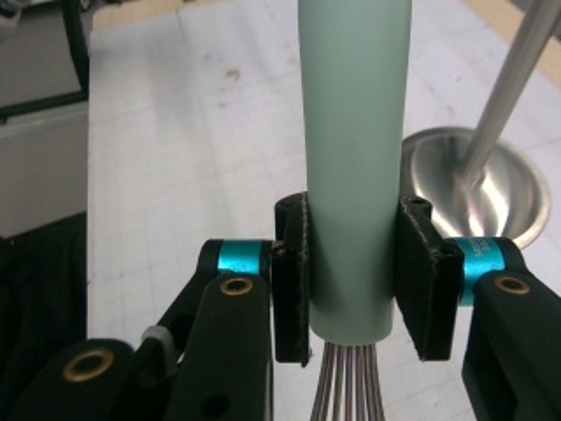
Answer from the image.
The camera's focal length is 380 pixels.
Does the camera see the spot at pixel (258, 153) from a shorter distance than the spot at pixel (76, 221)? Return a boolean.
True
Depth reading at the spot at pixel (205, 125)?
The depth is 41.4 cm.
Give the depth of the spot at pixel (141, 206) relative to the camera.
About 36.0 cm.
